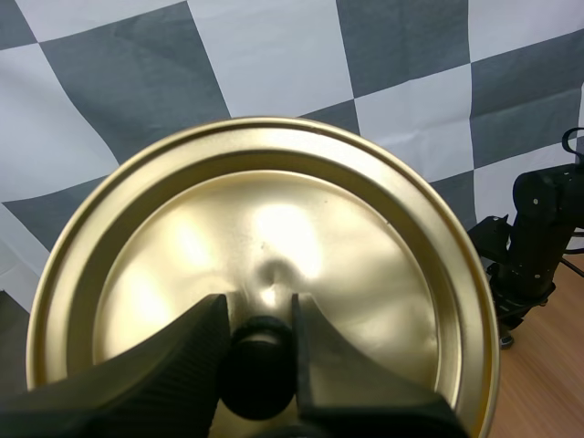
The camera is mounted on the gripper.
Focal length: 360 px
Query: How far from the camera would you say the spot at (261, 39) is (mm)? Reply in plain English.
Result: In camera coordinates, the spot at (261, 39) has a depth of 416 mm.
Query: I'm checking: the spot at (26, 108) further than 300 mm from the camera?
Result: yes
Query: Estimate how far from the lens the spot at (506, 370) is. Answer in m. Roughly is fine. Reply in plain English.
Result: The spot at (506, 370) has a depth from the camera of 0.53 m.
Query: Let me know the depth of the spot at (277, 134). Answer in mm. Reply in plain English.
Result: The estimated depth of the spot at (277, 134) from the camera is 151 mm.
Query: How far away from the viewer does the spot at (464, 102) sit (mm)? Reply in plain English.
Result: The camera sees the spot at (464, 102) at a depth of 478 mm.
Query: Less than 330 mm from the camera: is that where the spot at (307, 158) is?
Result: yes
